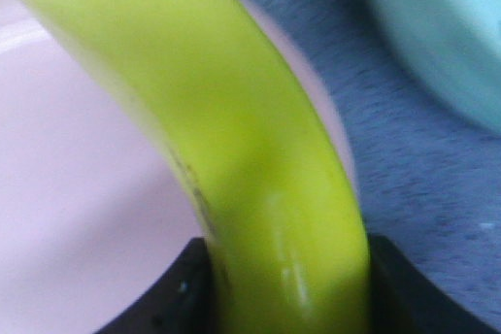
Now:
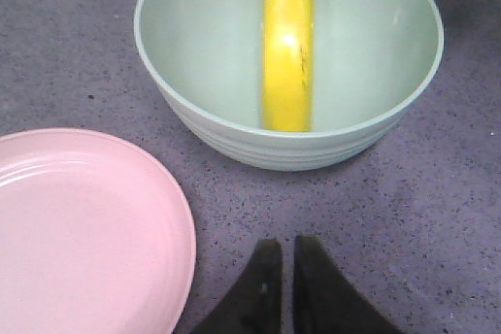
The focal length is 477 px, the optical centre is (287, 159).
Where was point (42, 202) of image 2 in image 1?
[96, 97]
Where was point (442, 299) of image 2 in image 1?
out of view
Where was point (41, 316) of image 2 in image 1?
[89, 300]
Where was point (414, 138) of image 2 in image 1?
out of view
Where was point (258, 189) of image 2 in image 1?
[438, 145]
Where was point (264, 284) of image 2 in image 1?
on the gripper
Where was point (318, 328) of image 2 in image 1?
on the gripper
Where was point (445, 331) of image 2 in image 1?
out of view
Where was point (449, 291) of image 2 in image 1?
out of view
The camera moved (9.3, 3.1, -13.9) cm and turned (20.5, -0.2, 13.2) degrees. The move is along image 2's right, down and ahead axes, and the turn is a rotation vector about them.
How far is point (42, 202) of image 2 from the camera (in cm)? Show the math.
In image 1: (96, 97)
Lens distortion: small
Corrected for the turn = (96, 97) rotated by (-20.5, 0.2, -13.2) degrees = (102, 316)
Parallax in y = 316 - 202 = 114 px
Pixels from centre = 316 - 159 = 157 px
Depth = (focal length · move down - pixels from centre · move ahead) / parallax = (477 · 3.1 - 157 · (-13.9)) / 114 = (1478.7 - (-2182.3)) / 114 = 3661 / 114 = 32.1 cm
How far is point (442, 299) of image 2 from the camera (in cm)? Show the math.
In image 1: out of view, so can't triangulate
Depth ≈ 30.6 cm
